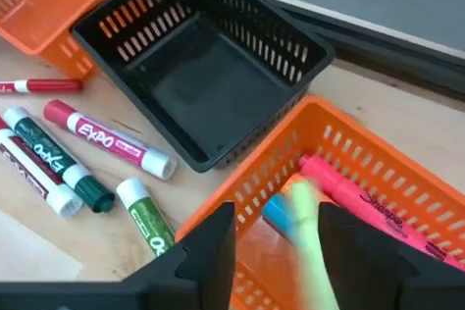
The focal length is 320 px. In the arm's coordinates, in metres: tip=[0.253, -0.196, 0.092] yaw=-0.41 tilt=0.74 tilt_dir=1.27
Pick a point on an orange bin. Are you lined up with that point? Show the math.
Orange bin: at (318, 130)
Going straight down, the gripper lands at: (278, 245)
Offset right in the picture ≈ 0.027 m
Offset up in the picture ≈ 0.064 m
Picture right, in the arm's axes = (cos(yaw), sin(yaw)) = (cos(-0.41), sin(-0.41)) = (0.917, -0.399)
Picture up, in the arm's axes = (-sin(yaw), cos(yaw)) = (0.399, 0.917)
Move = offset right × picture right + offset up × picture up = 0.027 × (0.917, -0.399) + 0.064 × (0.399, 0.917) = (0.050, 0.048) m
Goal = tip + move = (0.253, -0.196) + (0.050, 0.048) = (0.303, -0.148) m
Distance to move = √(0.050² + 0.048²) = 0.069 m
Lined up (within 0.02 m)? 0.069 ≥ 0.02, so no
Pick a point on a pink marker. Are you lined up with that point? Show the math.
Pink marker: at (134, 151)
Going straight down, the gripper lands at: (278, 245)
Offset right in the picture ≈ -0.100 m
Offset up in the picture ≈ 0.064 m
Picture right, in the arm's axes = (cos(yaw), sin(yaw)) = (cos(-0.41), sin(-0.41)) = (0.917, -0.399)
Picture up, in the arm's axes = (-sin(yaw), cos(yaw)) = (0.399, 0.917)
Move = offset right × picture right + offset up × picture up = -0.100 × (0.917, -0.399) + 0.064 × (0.399, 0.917) = (-0.066, 0.099) m
Goal = tip + move = (0.253, -0.196) + (-0.066, 0.099) = (0.187, -0.097) m
Distance to move = √((-0.066)² + 0.099²) = 0.119 m
Lined up (within 0.02 m)? 0.119 ≥ 0.02, so no
